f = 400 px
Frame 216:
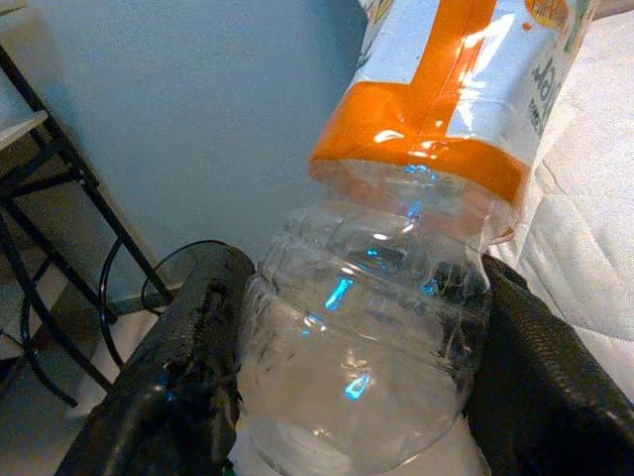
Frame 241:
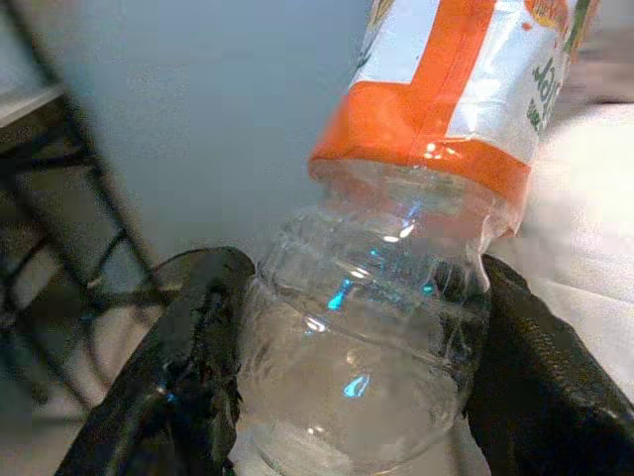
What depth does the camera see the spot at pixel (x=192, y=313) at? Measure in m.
0.069 metres
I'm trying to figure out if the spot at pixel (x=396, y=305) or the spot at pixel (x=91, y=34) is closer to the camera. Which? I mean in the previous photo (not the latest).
The spot at pixel (x=396, y=305)
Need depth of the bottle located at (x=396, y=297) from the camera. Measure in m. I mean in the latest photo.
0.069 metres
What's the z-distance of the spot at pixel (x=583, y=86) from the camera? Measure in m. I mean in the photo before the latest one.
0.477 metres
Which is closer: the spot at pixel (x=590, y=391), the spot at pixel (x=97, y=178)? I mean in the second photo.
The spot at pixel (x=590, y=391)
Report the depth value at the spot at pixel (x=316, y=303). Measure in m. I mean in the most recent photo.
0.072 metres
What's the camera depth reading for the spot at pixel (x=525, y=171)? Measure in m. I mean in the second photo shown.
0.074 metres
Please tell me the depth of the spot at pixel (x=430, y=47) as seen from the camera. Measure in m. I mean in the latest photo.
0.072 metres
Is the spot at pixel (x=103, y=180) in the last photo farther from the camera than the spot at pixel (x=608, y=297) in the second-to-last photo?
Yes
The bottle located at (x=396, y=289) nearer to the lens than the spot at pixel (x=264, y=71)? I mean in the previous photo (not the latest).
Yes
